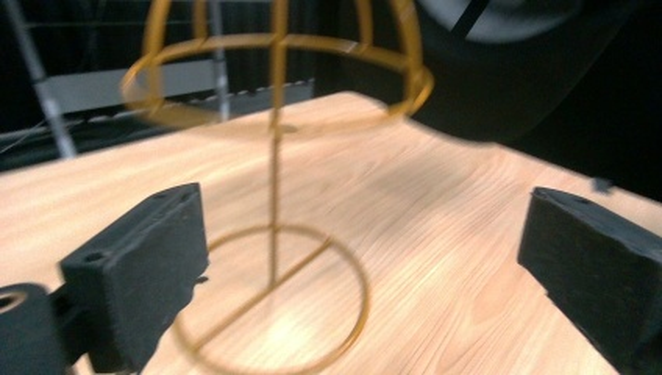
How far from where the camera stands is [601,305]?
0.226 ft

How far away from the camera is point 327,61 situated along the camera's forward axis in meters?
1.570

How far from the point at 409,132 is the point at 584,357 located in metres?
0.411

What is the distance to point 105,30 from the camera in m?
1.597

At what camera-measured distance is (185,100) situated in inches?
83.38

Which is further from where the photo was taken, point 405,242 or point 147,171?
point 147,171

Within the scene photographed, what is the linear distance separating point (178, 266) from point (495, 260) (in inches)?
12.82

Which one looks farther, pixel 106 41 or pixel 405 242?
pixel 106 41

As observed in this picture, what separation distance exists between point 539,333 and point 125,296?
30.1 cm

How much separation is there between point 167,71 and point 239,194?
151.2 centimetres

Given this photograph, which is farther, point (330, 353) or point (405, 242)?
point (405, 242)

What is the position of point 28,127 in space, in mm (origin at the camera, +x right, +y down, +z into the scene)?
(-1443, -287, 1610)

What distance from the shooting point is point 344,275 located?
29.9 cm

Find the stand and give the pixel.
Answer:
(275, 196)

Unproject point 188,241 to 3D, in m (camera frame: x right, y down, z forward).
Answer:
(-0.035, 0.013, 0.083)

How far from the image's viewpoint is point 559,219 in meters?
0.079

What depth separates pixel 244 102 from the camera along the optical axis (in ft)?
7.640

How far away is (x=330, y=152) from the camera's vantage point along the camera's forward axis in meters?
0.502
